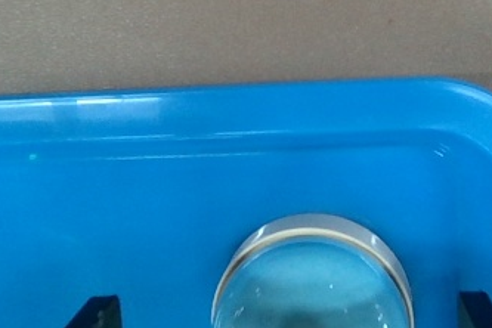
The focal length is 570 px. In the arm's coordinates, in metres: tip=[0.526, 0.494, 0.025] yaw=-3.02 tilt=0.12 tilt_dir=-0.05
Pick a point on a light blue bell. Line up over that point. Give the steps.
Light blue bell: pixel (313, 325)
Going straight down, the gripper lands at: (289, 303)
Offset right in the image ~ 0.008 m
Offset up in the image ~ -0.002 m
Image right, in the arm's axes = (cos(yaw), sin(yaw)) = (cos(-3.02), sin(-3.02)) = (-0.993, -0.121)
Image up, in the arm's axes = (-sin(yaw), cos(yaw)) = (0.121, -0.993)
Move = offset right * image right + offset up * image up = 0.008 * (-0.993, -0.121) + (-0.002) * (0.121, -0.993) = (-0.008, 0.001) m
Target = tip + move = (0.526, 0.494) + (-0.008, 0.001) = (0.518, 0.495) m
Distance to move = sqrt((-0.008)**2 + 0.001**2) = 0.008 m
Already lined up (within 0.02 m)? 0.008 < 0.02, so yes
